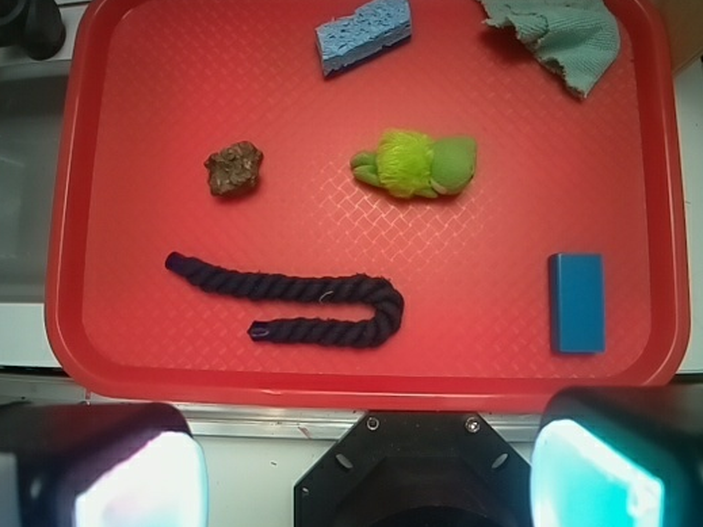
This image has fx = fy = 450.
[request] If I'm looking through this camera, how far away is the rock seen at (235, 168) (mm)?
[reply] approx. 290 millimeters
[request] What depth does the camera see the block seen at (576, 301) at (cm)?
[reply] approx. 28 centimeters
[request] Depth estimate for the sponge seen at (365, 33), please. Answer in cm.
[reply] approx. 29 centimeters
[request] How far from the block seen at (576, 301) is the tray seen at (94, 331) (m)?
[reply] approx. 0.32 meters
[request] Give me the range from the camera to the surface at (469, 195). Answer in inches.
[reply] approx. 12 inches
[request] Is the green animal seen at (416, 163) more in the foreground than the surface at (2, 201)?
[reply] yes
